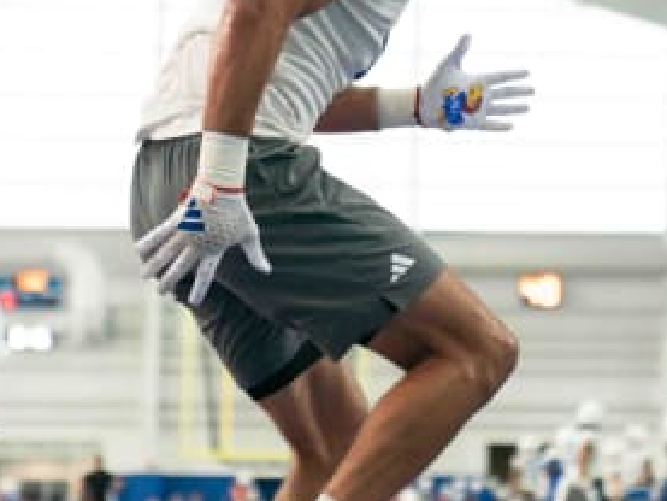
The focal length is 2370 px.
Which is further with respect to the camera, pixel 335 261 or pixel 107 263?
pixel 107 263

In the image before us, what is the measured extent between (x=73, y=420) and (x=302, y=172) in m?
37.2

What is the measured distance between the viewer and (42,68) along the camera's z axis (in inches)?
1592

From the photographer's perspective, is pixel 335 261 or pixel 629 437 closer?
pixel 335 261

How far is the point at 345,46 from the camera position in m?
4.81

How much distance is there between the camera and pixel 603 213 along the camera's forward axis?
40.8m

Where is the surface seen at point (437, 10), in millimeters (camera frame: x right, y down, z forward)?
(1750, -4056, 40096)

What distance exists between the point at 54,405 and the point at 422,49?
29.1 feet

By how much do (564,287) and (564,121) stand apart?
2.89m

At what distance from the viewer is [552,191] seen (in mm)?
40559

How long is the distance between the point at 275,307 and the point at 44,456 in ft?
122

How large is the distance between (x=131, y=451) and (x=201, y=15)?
36.8 m

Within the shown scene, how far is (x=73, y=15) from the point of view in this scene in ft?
132

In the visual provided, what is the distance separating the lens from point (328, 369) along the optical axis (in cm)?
515

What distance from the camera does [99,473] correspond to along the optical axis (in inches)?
1503

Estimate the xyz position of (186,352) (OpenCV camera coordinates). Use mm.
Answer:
(-2519, 1757, 41107)

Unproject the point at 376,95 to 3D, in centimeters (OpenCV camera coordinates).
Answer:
(10, -37, 559)

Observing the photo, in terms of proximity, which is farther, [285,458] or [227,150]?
[285,458]

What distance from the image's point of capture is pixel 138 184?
4.77 metres

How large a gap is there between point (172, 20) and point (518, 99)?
35.0m

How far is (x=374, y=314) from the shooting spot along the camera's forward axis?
4562 millimetres
